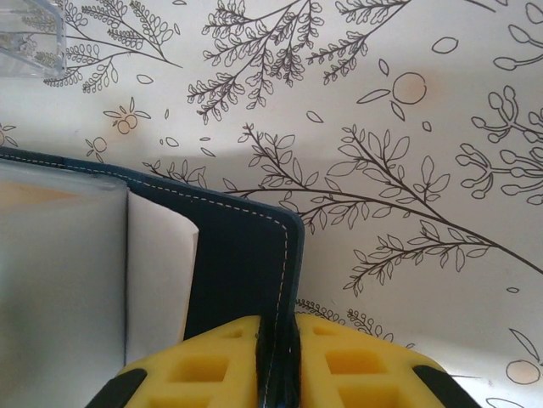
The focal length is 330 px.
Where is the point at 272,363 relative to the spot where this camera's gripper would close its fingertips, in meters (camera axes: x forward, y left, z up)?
(0.002, 0.002, -0.010)

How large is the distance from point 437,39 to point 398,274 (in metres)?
0.07

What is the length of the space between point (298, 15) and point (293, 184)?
0.05m

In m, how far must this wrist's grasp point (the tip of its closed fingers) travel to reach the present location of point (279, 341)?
0.004

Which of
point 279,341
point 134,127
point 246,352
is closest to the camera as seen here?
point 246,352

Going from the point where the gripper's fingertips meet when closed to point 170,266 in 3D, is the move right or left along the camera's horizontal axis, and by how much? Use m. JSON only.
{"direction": "left", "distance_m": 0.031}

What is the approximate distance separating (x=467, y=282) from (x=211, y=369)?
7.6 centimetres

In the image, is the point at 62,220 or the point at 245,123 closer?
the point at 62,220

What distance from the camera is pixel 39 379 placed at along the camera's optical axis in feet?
0.29

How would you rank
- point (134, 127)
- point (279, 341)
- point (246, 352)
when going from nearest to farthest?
point (246, 352), point (279, 341), point (134, 127)

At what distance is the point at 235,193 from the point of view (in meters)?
0.11

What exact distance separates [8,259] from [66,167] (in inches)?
2.34

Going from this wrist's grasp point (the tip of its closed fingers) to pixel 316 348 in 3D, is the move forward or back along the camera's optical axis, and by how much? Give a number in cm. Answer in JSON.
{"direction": "back", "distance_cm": 2.3}

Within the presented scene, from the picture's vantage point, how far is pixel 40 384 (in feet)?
0.29

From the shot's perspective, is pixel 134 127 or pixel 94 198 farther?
pixel 134 127

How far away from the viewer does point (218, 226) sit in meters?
0.10

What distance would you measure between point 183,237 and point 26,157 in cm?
8.6

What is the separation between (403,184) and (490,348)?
0.184 feet

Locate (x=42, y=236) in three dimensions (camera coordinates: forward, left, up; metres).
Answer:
(0.083, 0.058, -0.008)

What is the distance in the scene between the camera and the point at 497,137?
0.09 metres

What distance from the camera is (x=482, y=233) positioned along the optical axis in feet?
0.31

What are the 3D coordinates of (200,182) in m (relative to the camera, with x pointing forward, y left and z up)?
(0.115, 0.025, 0.007)

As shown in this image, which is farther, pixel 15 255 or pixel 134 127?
pixel 134 127

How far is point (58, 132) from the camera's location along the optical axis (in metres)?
0.13

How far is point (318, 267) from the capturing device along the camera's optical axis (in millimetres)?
109

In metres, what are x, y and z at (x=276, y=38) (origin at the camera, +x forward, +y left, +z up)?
(0.101, -0.001, 0.050)

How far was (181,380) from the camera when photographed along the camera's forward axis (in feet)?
0.22
